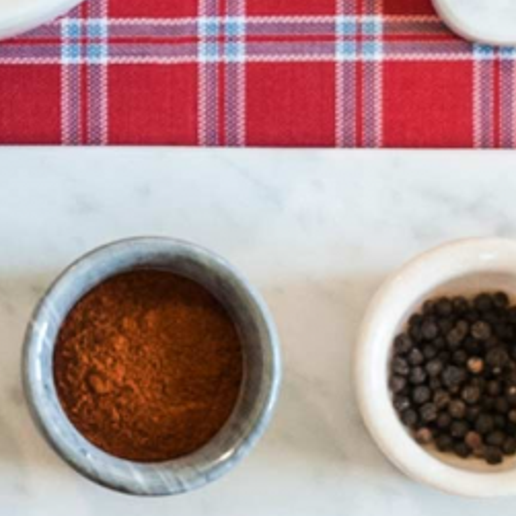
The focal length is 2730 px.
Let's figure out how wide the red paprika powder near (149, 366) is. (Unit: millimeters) Somewhere near 50 millimeters.
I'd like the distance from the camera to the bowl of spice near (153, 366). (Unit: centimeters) Around 72 centimeters.
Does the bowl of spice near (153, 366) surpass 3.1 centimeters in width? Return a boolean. true
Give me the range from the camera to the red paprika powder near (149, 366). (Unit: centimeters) About 72 centimeters from the camera.
